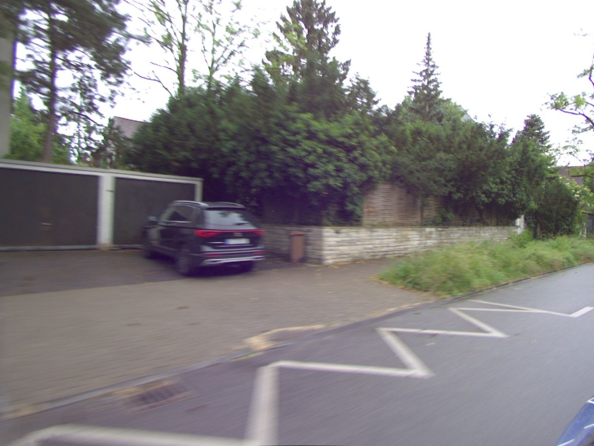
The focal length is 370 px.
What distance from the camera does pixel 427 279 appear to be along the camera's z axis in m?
7.98

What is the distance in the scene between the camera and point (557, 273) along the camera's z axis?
11.1 m

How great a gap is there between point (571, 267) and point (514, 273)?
437cm

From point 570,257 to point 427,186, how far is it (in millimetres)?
5614

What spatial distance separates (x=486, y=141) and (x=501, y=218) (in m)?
6.17

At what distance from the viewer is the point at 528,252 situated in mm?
11209

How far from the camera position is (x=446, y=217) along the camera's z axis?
52.2ft

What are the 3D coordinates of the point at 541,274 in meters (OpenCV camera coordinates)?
(7.17, 1.42, 10.33)

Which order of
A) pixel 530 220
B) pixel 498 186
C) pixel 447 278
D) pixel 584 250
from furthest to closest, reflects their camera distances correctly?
pixel 530 220 → pixel 498 186 → pixel 584 250 → pixel 447 278

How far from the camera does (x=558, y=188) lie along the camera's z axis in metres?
24.3

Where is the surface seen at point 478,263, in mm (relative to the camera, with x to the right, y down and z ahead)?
(4455, 932, 8616)

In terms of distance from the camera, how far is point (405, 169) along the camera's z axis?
13.4 m

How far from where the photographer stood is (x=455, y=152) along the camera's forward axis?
1557 centimetres

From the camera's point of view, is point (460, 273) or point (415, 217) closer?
point (460, 273)

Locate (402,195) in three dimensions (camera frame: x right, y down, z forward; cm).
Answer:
(426, -102, 1392)

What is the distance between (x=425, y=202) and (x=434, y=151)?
2.54m

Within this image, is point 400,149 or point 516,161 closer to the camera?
point 400,149

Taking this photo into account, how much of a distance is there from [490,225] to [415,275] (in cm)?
1209

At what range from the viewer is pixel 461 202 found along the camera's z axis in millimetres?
16354

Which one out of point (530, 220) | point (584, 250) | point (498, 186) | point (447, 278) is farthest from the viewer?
point (530, 220)

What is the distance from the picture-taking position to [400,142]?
15.5 meters

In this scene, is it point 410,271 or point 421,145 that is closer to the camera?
point 410,271

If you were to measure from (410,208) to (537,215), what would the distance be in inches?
614
